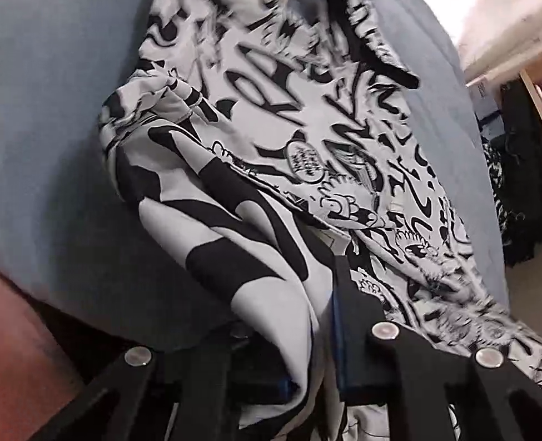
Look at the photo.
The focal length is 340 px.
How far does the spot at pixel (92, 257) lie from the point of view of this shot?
9.6 inches
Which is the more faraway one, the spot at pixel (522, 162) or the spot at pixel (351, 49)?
the spot at pixel (522, 162)
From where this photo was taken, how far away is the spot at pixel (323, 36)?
22.6 inches
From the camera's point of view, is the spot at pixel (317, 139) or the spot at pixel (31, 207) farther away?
the spot at pixel (317, 139)
